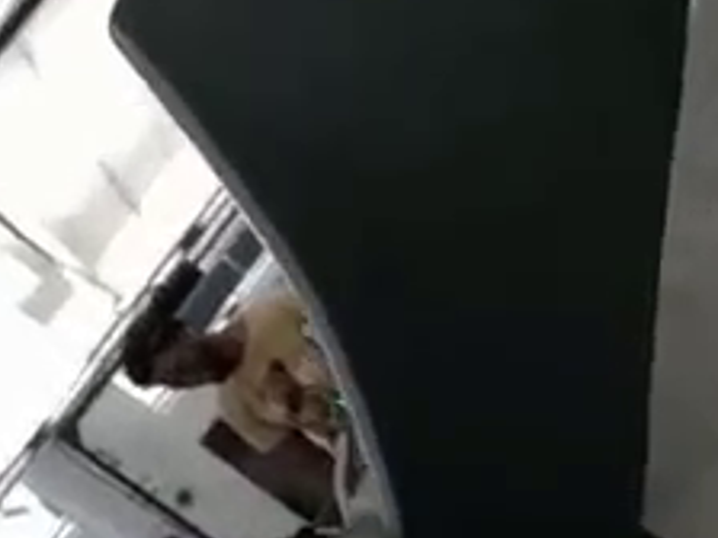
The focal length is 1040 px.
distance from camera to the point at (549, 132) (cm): 8
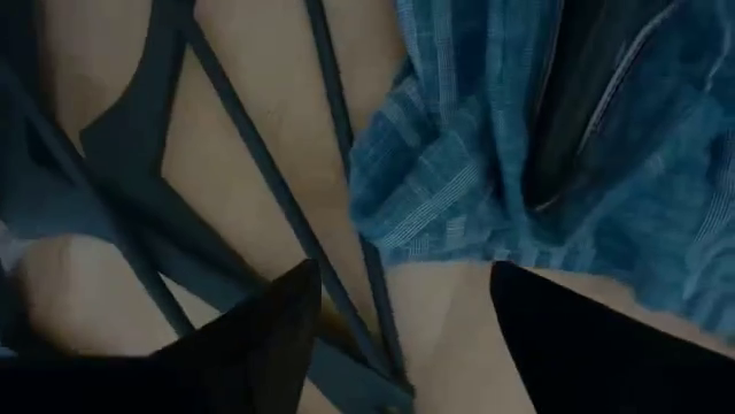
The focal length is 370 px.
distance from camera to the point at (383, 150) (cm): 18
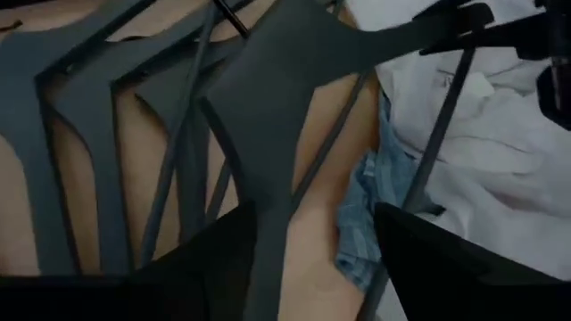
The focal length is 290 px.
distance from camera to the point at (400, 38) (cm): 18
